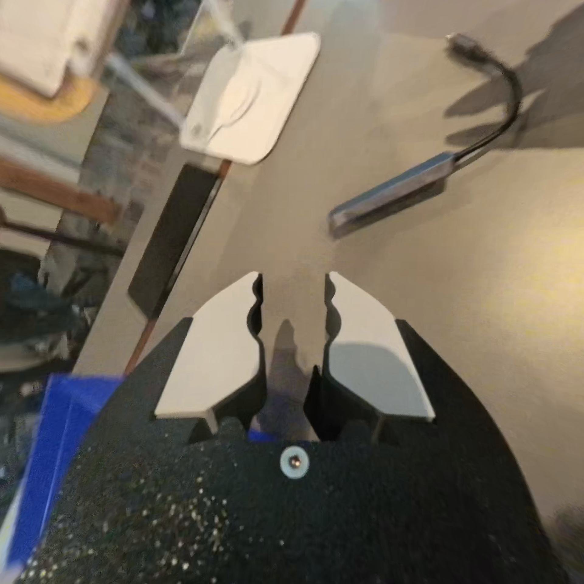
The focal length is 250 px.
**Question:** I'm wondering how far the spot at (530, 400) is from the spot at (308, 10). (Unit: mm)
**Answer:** 474mm

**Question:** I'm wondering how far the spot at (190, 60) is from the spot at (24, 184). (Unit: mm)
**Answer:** 1486mm

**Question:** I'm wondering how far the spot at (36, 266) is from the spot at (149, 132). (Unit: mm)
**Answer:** 1352mm

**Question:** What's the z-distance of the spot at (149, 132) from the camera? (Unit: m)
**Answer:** 2.058m

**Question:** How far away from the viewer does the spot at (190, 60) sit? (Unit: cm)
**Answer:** 189.7cm

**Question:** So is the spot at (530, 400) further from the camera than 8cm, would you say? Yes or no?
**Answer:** yes

